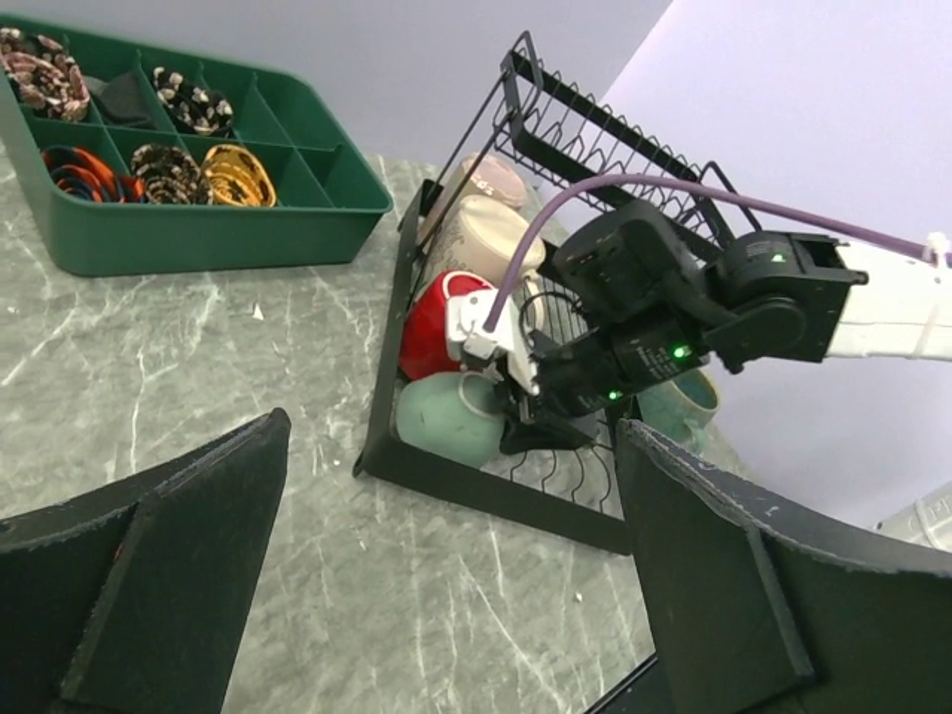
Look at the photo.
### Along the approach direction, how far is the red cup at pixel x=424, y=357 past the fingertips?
25.6 cm ahead.

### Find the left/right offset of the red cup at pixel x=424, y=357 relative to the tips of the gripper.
Just about 4.2 cm to the left.

